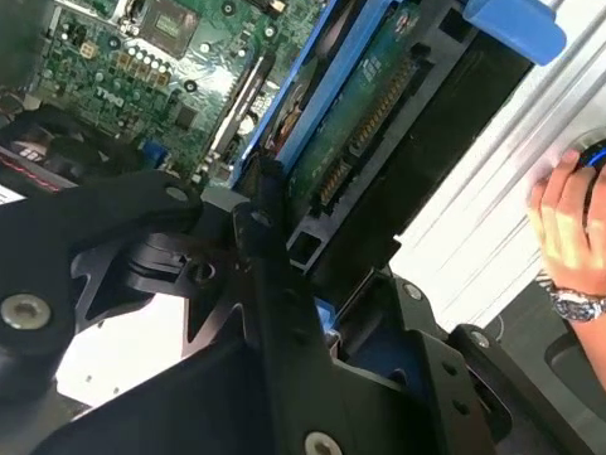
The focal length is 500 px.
Camera-to-point at x=359, y=388 range? A rough figure will do.
About 9 centimetres.
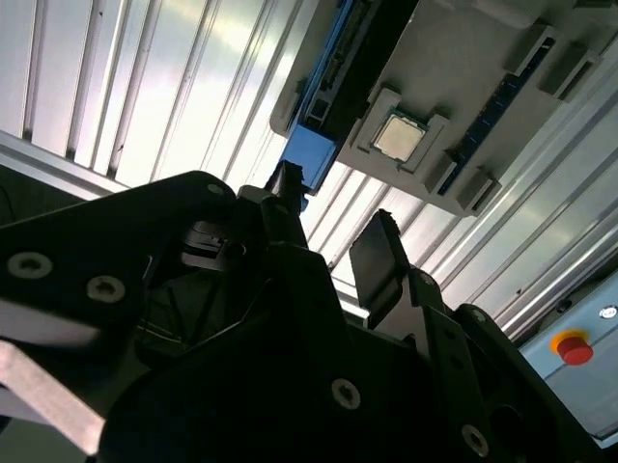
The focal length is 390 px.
Camera-to-blue bracket @ x=312, y=155 range? A rough figure will do.
About 18 centimetres.
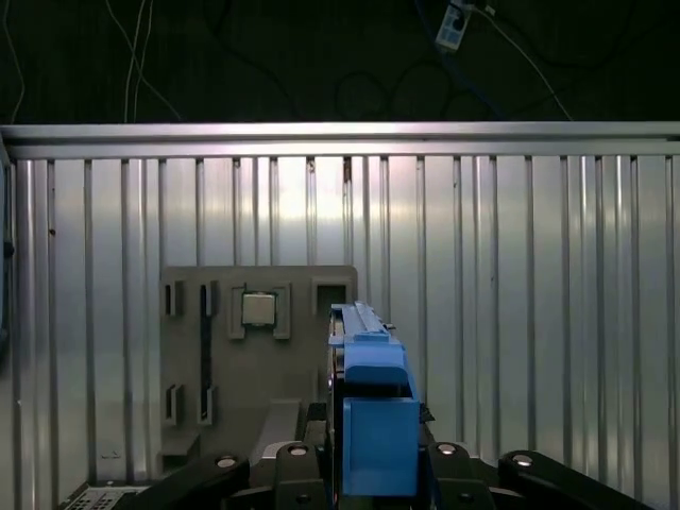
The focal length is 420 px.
Camera-to-point at x=129, y=179 range? A rough figure will do.
About 45 centimetres.
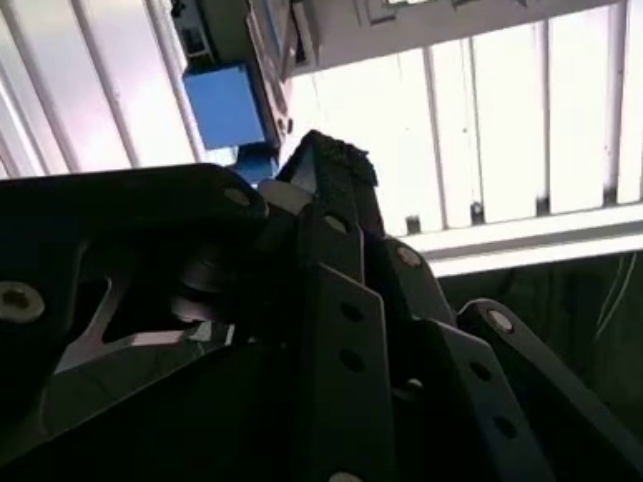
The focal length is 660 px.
Camera-to-point at x=299, y=85 range? A rough figure will do.
About 37 centimetres.
